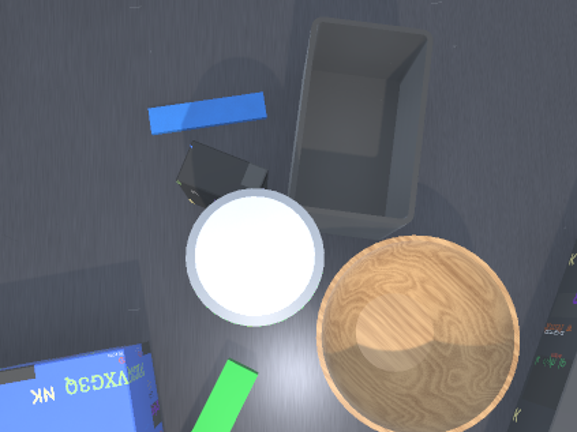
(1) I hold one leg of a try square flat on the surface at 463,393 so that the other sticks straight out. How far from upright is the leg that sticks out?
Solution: Around 64°
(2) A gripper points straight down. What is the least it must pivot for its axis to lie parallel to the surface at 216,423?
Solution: Around 90°
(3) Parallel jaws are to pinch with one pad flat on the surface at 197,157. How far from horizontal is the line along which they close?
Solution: Around 90°
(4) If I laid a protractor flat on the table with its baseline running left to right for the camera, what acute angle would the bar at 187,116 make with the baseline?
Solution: Around 9°
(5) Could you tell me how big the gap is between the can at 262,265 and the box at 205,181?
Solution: Around 0.5cm
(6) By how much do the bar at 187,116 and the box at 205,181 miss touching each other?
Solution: Around 2.7cm
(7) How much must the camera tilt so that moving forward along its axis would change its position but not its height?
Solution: Around 80°
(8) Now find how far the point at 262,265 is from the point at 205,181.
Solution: Around 9.3cm
